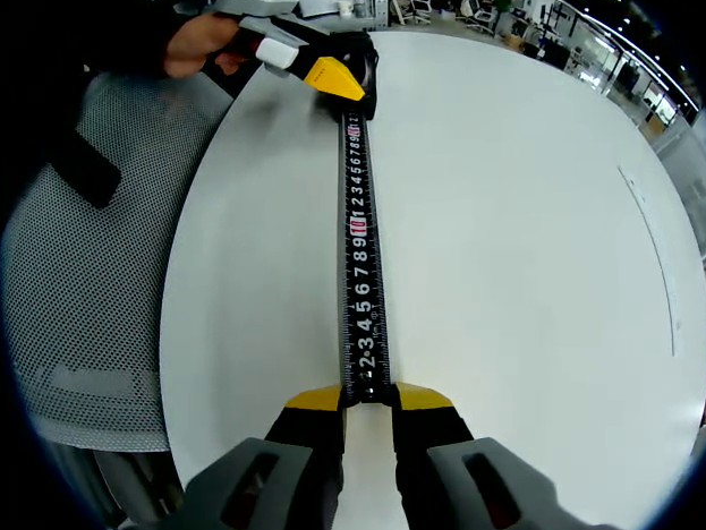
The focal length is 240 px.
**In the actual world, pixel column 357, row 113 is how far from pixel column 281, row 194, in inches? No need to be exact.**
Pixel column 357, row 113 and pixel column 281, row 194 sit about 4 in from each other.

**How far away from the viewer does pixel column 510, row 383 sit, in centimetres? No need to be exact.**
The range from the camera to pixel column 510, row 383 is 11 cm.

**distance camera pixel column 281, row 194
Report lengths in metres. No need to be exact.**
In camera coordinates, pixel column 281, row 194 has a depth of 0.18 m.

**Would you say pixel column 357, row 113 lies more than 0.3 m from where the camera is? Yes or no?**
no

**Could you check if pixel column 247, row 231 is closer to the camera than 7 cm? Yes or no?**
no

